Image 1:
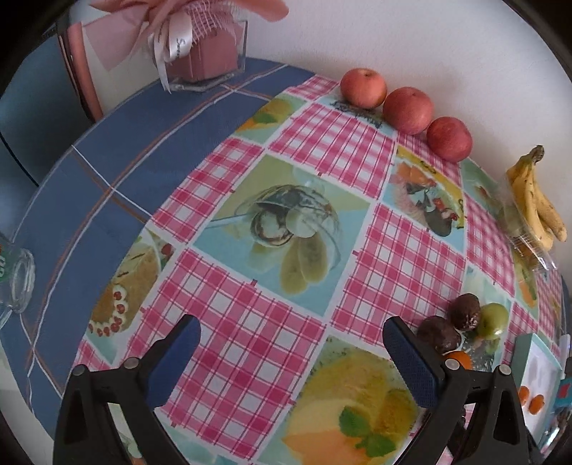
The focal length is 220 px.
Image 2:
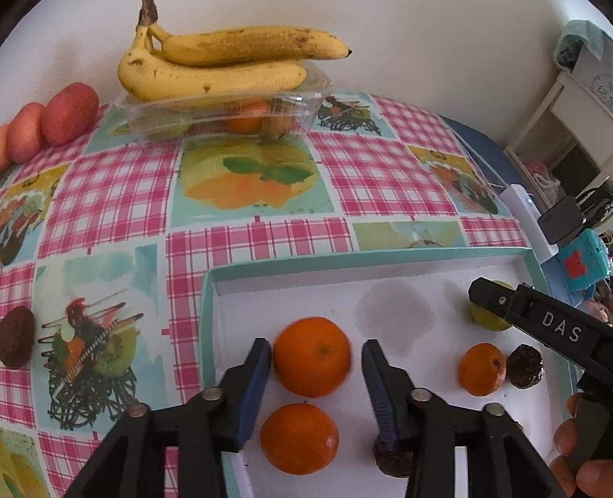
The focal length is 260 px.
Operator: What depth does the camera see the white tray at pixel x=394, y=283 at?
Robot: 156 mm
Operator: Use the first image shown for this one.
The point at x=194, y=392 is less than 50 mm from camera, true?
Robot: No
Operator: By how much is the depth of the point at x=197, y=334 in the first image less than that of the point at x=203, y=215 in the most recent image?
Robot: 55 mm
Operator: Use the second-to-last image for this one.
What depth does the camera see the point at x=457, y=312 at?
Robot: 135 mm
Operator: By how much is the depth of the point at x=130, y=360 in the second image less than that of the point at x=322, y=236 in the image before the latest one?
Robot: 59 mm
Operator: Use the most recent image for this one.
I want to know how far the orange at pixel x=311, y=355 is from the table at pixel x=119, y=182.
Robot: 182 mm
